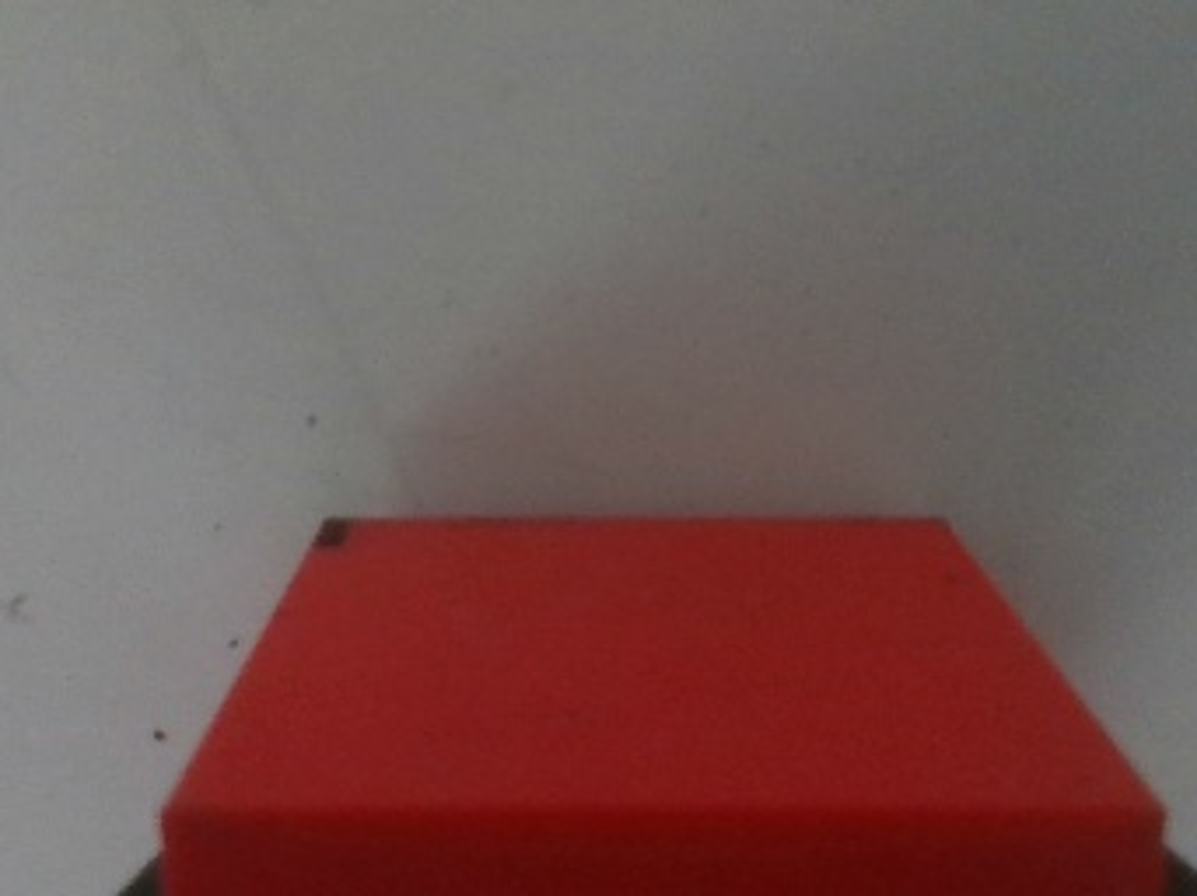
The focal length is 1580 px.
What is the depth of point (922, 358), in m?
0.134
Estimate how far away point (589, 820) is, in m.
0.088
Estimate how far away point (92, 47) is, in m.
0.125
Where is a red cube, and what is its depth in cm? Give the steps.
Pixel: (666, 810)
Endpoints: (166, 821), (1160, 817)
Span in the image = √((1160 - 166)² + (821 - 817)²) = 994 px
Actual span ≈ 5.6 cm
Distance = focal length × actual span / span in the image = 1580 × 5.6 / 994 = 8.9 cm
